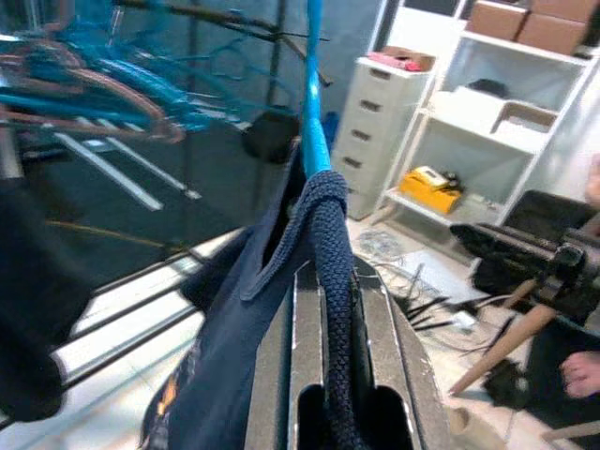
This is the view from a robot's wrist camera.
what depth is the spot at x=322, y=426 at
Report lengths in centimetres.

Estimated at 6.7 centimetres.

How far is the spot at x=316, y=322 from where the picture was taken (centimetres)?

7.5 centimetres, roughly.

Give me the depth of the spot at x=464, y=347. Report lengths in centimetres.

About 125.4 centimetres.

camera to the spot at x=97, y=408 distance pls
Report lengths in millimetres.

About 837 millimetres.

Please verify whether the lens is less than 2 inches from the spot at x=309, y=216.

Nope.

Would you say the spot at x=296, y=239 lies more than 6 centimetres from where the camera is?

Yep.

